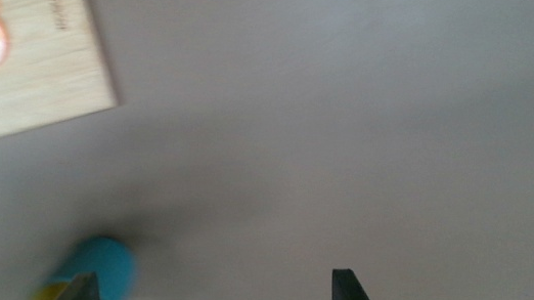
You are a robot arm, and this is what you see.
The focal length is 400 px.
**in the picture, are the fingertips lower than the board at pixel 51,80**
Yes.

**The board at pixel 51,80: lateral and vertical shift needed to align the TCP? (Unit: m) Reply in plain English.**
About 0.181 meters to the left and 0.086 meters up.

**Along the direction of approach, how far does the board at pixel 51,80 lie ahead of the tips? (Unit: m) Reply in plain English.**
0.252 meters.

